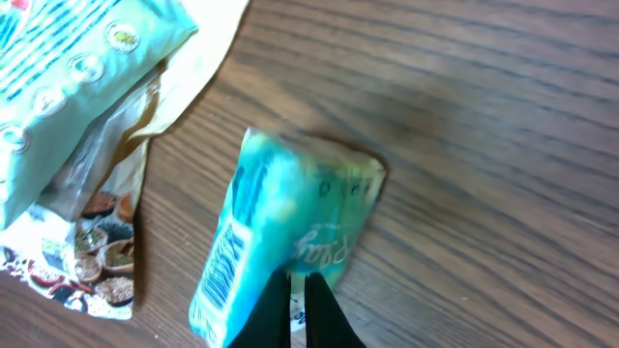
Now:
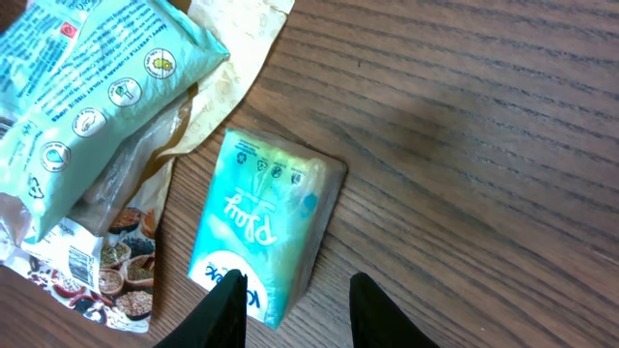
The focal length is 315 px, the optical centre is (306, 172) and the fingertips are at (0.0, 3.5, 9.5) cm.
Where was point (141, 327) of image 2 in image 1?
[124, 313]
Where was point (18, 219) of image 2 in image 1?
out of view
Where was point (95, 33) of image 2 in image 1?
[48, 4]
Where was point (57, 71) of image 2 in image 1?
[10, 46]
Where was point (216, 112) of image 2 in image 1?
[187, 89]
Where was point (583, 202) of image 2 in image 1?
[564, 165]
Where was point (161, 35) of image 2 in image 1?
[120, 5]
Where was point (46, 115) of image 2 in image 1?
[2, 94]
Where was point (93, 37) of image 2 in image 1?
[46, 8]
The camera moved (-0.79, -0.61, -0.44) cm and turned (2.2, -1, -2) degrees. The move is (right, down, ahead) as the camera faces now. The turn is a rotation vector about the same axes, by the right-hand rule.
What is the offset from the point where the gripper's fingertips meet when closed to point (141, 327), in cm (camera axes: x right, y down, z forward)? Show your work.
Match in image 1: (124, 313)
Lens distortion: small
Corrected for the turn = (124, 313) rotated by (-2.2, 1, 2) degrees = (123, 320)
Disparity in x = 123 - 141 = -18 px
Pixels from centre = 123 - 306 = -183 px
Depth = (focal length * move right - pixels from centre * move ahead) / disparity = (315 * (-0.79) - (-183) * (-0.44)) / (-18) = (-248.85 - 80.52) / (-18) = -329.37 / (-18) = 18.3 cm
Right of the camera = (x - centre x) * depth / focal length = (141 - 306) * 18.3 / 315 = -9.6 cm
Down from the camera = (y - centre y) * depth / focal length = (327 - 172) * 18.3 / 315 = 9.0 cm
From the fingertips = (right, down, depth) - fingertips = (-9.6, 9.0, 18.3) - (0.0, 3.5, 9.5) = (-9.6, 5.5, 8.8) cm
Would closing now pinch that exact spot? no
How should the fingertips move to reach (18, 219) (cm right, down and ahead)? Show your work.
Match in image 1: out of view, so can't triangulate
Depth: about 16.5 cm
Right of the camera: about -15.3 cm
Down from the camera: about 2.5 cm
From the fingertips = (right, down, depth) - fingertips = (-15.3, 2.5, 16.5) - (0.0, 3.5, 9.5) = (-15.3, -1.0, 7.0) cm
Would closing now pinch that exact spot? no
